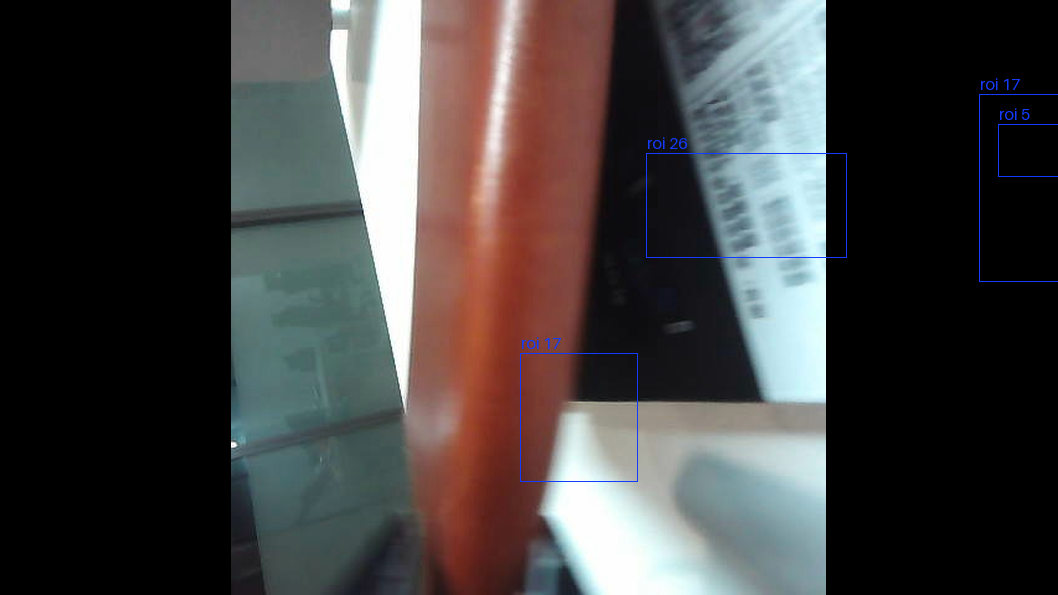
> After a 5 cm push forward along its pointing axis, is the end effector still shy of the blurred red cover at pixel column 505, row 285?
no
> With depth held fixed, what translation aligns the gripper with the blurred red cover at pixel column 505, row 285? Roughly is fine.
1 cm to the right and 3 cm up.
